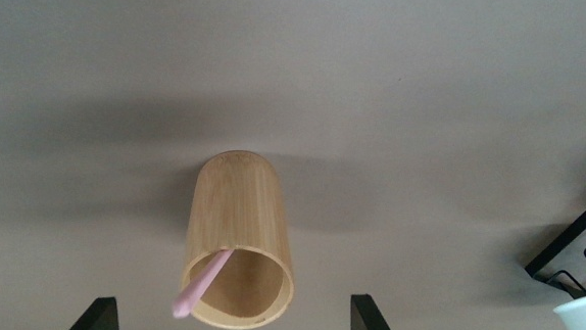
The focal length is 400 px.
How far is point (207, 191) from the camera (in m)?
0.318
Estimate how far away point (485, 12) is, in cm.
30.2
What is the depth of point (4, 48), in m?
0.306
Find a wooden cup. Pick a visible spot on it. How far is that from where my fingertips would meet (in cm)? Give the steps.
Where the fingertips would meet: pixel (235, 299), depth ≈ 16.4 cm
Wooden cup: pixel (237, 207), depth ≈ 28.8 cm
Forward = object depth − fingertip depth = 28.8 − 16.4 = 12.4 cm
Right of the fingertips ≈ -0.7 cm
Down from the fingertips ≈ -2.2 cm
Straight-line distance = √(forward² + right² + down²) = √(12.4² + (-0.7)² + (-2.2)²) = 12.6 cm
